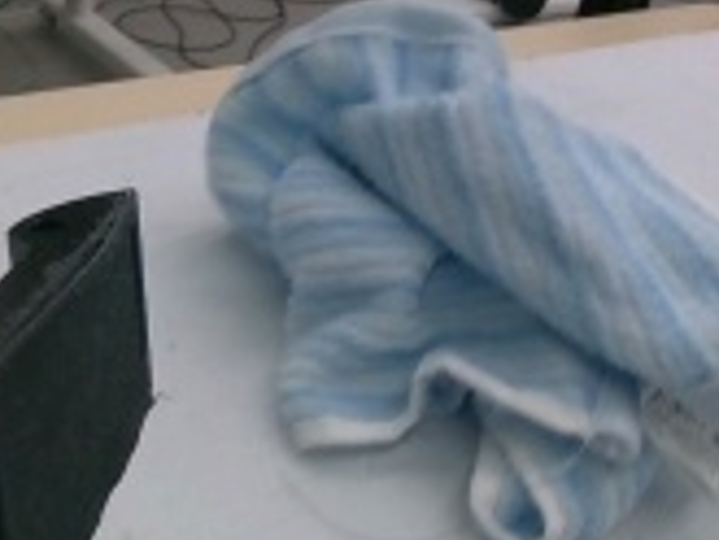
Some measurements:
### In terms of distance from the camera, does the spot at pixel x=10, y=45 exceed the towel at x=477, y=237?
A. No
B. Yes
B.

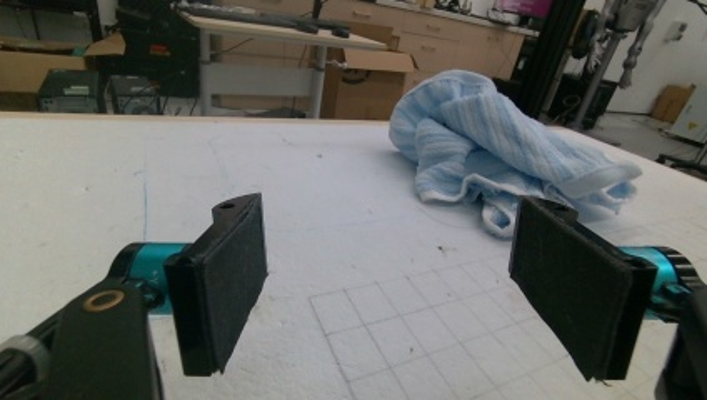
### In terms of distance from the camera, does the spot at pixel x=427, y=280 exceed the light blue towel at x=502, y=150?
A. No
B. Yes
A.

